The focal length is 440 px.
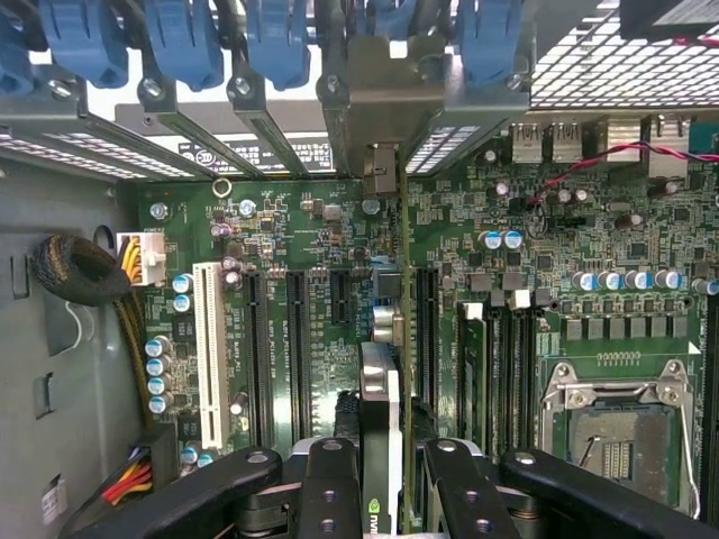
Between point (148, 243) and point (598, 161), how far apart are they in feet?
0.65

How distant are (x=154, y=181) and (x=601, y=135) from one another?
19.7 cm

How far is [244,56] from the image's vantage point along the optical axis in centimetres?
9.5

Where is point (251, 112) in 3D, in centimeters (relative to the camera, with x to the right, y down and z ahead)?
(-2.5, -3.8, 10.3)

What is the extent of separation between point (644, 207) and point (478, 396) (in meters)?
0.12

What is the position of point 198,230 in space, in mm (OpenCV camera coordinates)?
(-76, -21, 209)

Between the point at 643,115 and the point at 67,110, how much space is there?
199 millimetres

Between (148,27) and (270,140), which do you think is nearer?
(148,27)

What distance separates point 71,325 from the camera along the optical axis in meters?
0.17

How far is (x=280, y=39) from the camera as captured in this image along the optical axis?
3.36 inches

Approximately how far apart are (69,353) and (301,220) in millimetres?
109

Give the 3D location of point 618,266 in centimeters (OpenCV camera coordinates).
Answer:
(12.6, -0.4, 21.3)

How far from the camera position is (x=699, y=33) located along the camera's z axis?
0.08 metres

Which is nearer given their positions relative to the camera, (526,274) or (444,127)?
(444,127)

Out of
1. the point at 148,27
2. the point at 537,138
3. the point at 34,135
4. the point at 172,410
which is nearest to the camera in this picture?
the point at 148,27

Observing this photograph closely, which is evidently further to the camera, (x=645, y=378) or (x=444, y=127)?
(x=645, y=378)

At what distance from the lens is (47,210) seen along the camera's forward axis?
157 millimetres

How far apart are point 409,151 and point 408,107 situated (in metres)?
0.04

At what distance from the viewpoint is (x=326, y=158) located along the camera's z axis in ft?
0.56

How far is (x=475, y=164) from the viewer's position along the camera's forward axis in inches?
8.18

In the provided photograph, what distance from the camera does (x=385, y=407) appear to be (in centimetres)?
12.7

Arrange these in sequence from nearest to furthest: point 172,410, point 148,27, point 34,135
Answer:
point 148,27 < point 34,135 < point 172,410

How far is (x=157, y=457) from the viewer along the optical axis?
197mm
